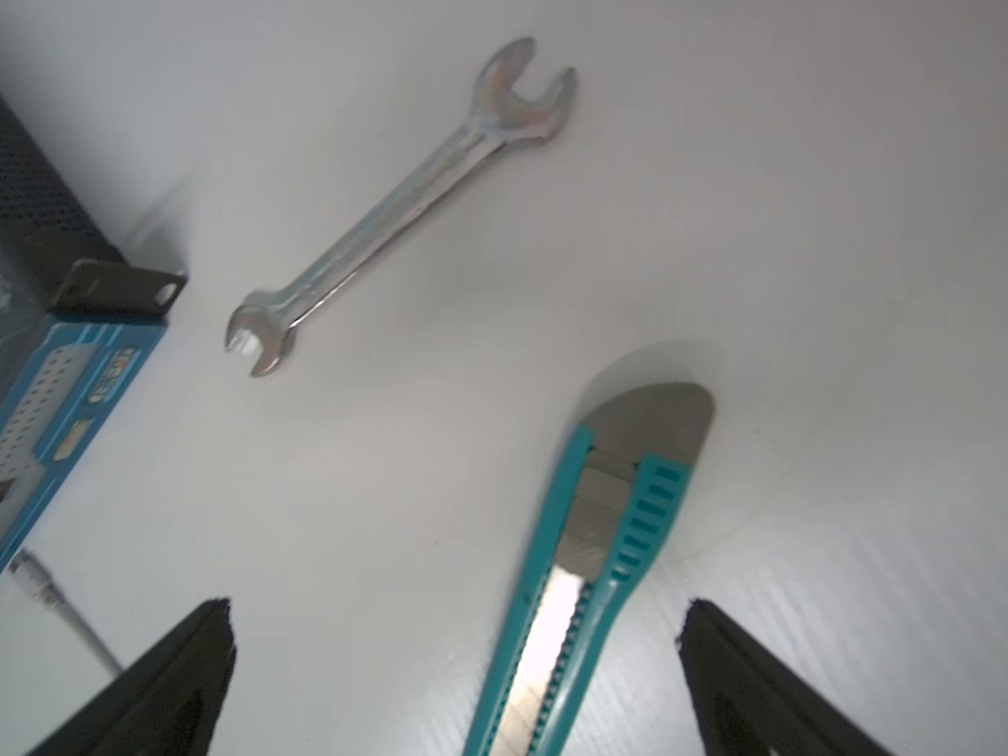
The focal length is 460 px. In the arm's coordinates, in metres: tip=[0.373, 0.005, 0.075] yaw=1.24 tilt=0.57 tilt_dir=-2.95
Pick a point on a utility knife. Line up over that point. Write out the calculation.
Utility knife: at (590, 560)
Spot straight below the gripper: (514, 531)
Gap right in the image ≈ 0.025 m
Gap up in the image ≈ -0.001 m
Image right, in the arm's axes = (cos(yaw), sin(yaw)) = (cos(1.24), sin(1.24)) = (0.325, 0.946)
Image up, in the arm's axes = (-sin(yaw), cos(yaw)) = (-0.946, 0.325)
Move = gap right * image right + gap up * image up = 0.025 * (0.325, 0.946) + (-0.001) * (-0.946, 0.325) = (0.009, 0.023) m
Goal = tip + move = (0.373, 0.005) + (0.009, 0.023) = (0.382, 0.028) m
Distance to move = sqrt(0.009^2 + 0.023^2) = 0.025 m
Lined up before moving (within 0.02 m)? 0.025 >= 0.02, so no
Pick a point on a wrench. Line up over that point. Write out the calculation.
Wrench: at (397, 203)
Spot straight below the gripper: (514, 531)
Gap right in the image ≈ -0.040 m
Gap up in the image ≈ 0.106 m
Image right, in the arm's axes = (cos(yaw), sin(yaw)) = (cos(1.24), sin(1.24)) = (0.325, 0.946)
Image up, in the arm's axes = (-sin(yaw), cos(yaw)) = (-0.946, 0.325)
Move = gap right * image right + gap up * image up = -0.040 * (0.325, 0.946) + 0.106 * (-0.946, 0.325) = (-0.113, -0.003) m
Goal = tip + move = (0.373, 0.005) + (-0.113, -0.003) = (0.260, 0.002) m
Distance to move = sqrt((-0.113)^2 + (-0.003)^2) = 0.113 m
Lined up before moving (within 0.02 m)? 0.113 >= 0.02, so no
